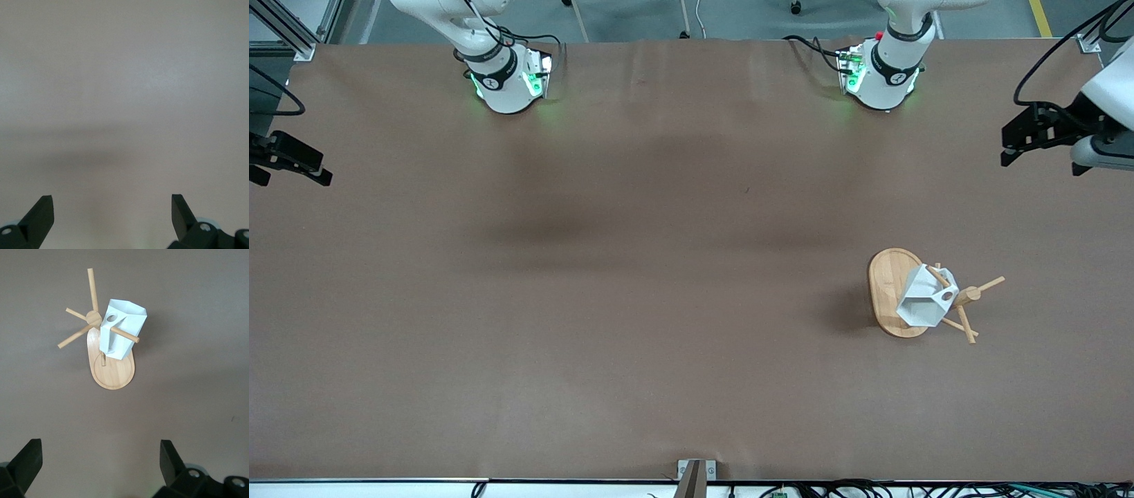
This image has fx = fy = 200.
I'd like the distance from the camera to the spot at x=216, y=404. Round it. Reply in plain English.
Its depth is about 0.66 m.
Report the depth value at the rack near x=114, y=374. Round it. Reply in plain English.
0.64 m, roughly.
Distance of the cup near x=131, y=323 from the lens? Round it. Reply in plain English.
The depth is 0.37 m.
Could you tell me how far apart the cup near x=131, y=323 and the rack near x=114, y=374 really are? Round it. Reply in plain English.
Best guess: 0.28 m.
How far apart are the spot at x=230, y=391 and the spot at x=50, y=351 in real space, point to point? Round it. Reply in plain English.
~0.58 m
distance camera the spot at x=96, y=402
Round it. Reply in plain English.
Close to 0.65 m.
